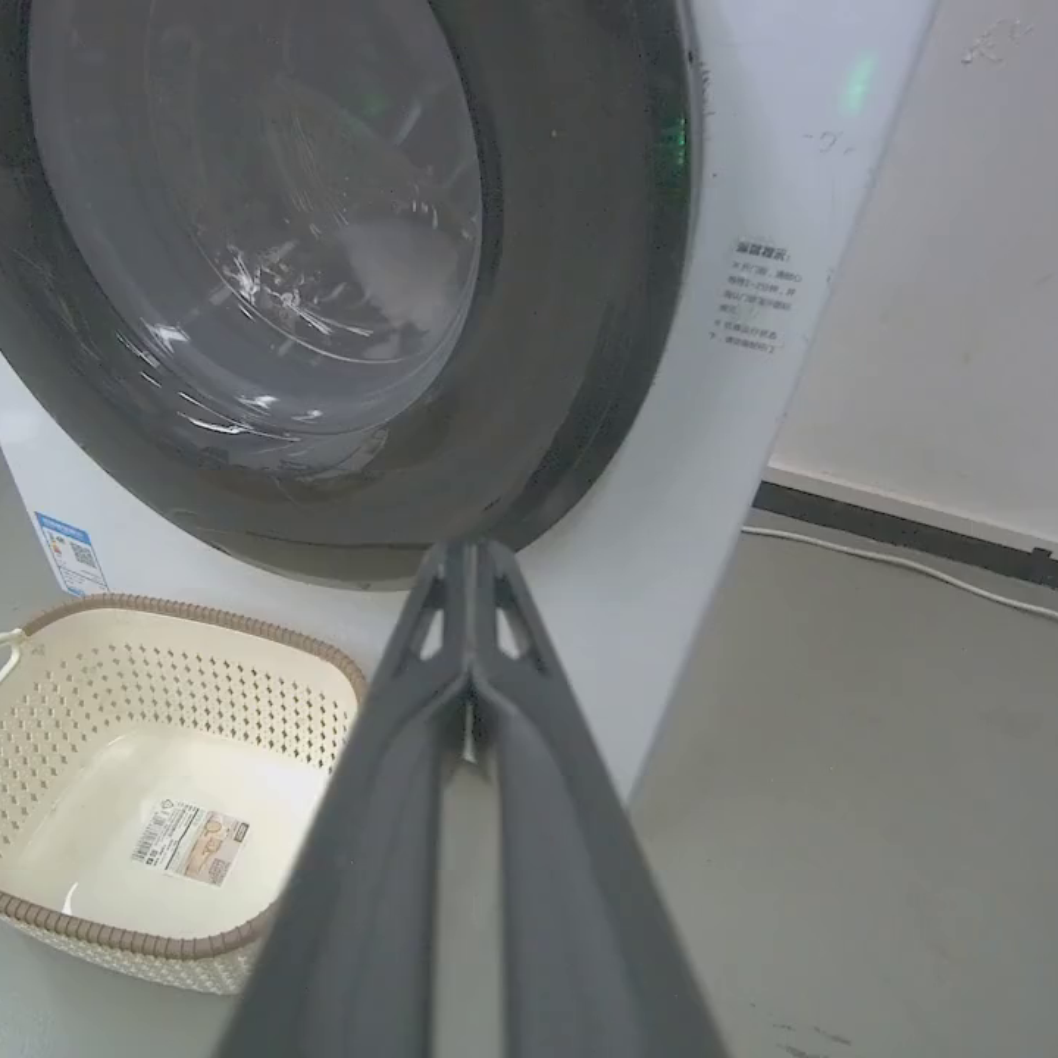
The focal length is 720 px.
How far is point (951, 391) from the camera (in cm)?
78.0
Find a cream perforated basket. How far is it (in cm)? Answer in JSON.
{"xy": [106, 803], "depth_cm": 60.5}
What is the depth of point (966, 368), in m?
0.76
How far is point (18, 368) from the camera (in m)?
0.51
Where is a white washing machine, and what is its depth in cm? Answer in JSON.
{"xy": [387, 254], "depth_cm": 41.0}
